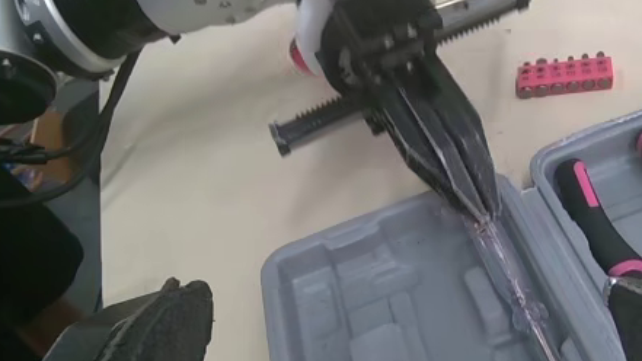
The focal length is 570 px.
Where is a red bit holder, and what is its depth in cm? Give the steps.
Pixel: (540, 79)
Edge pixels: (517, 80), (612, 70)
Size in pixels = sqrt((612 - 517)^2 + (80 - 70)^2) = 96 px
True size: about 4.7 cm
Distance = focal length * true size / size in pixels = 570 * 4.7 / 96 = 27.9 cm
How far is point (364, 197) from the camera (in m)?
0.293
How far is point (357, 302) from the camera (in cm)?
24.3
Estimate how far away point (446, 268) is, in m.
0.236
